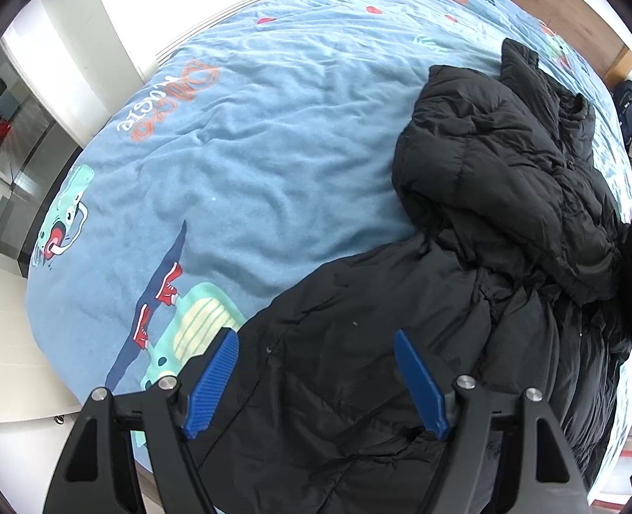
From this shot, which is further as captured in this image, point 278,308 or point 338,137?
point 338,137

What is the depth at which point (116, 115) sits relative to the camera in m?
0.317

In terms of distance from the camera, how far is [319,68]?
0.313m

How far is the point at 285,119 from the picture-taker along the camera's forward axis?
0.288 m

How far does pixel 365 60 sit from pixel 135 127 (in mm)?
383

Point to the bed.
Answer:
(245,174)

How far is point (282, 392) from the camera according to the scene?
174 mm

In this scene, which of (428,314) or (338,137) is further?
(338,137)

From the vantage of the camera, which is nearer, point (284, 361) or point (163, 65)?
point (284, 361)

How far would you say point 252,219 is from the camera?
0.828 ft

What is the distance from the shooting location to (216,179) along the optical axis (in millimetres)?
268

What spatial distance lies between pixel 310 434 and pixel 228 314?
5.17 inches

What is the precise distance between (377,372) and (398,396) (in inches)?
1.02

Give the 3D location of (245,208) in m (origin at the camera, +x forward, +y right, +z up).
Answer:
(0.256, -0.073, 0.050)

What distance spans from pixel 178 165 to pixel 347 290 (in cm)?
26.0

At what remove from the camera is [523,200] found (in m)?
0.165

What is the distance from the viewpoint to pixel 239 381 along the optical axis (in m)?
0.186

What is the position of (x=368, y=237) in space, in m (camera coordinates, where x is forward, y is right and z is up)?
(0.245, 0.051, 0.019)
